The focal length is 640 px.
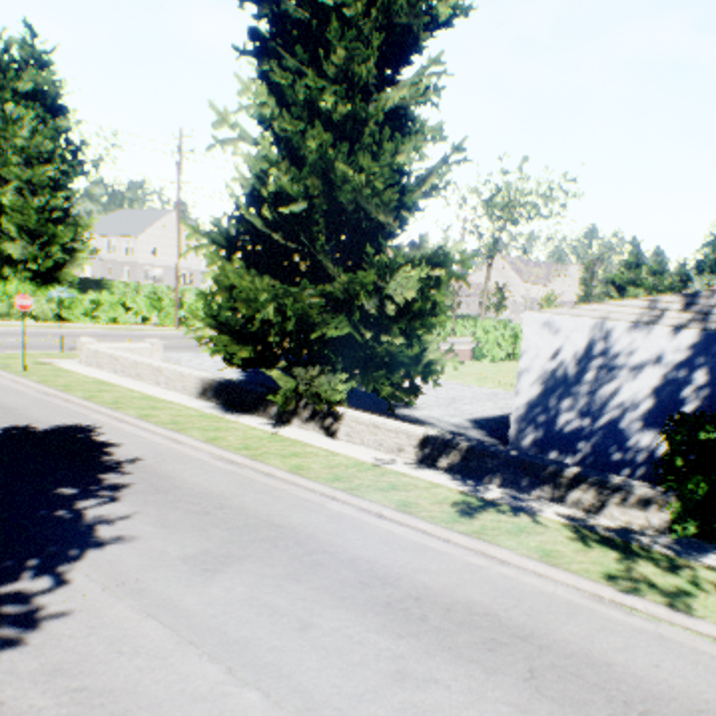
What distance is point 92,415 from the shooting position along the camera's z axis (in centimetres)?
1604

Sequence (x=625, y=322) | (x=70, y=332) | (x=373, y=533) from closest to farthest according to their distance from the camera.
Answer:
(x=373, y=533) → (x=625, y=322) → (x=70, y=332)

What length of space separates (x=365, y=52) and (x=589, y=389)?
873 centimetres

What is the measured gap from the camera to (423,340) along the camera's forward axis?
16229mm

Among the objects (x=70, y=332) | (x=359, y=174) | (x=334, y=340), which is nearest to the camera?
(x=359, y=174)

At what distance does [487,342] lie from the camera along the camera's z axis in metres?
40.2

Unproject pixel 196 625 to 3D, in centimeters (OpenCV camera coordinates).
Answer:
(-165, 280, 651)

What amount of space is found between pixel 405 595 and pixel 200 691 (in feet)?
9.26

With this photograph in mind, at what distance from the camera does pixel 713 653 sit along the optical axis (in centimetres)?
643

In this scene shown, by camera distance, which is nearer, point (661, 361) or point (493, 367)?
point (661, 361)

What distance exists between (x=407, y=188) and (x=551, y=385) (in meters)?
5.74

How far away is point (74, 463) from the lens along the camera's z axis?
11940 mm

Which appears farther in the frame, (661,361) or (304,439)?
(304,439)

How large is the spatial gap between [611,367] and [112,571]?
36.3 feet

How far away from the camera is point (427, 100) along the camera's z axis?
623 inches

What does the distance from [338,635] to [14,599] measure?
3.43 m

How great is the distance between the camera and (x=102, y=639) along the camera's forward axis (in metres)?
6.18

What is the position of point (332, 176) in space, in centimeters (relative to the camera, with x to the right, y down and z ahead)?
(-47, -381, 1458)

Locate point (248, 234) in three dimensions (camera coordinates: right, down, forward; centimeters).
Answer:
(-249, -279, 1599)

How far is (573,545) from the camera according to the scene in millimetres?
9169

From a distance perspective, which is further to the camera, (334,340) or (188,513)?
(334,340)

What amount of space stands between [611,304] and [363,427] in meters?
6.26

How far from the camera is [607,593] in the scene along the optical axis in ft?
25.0
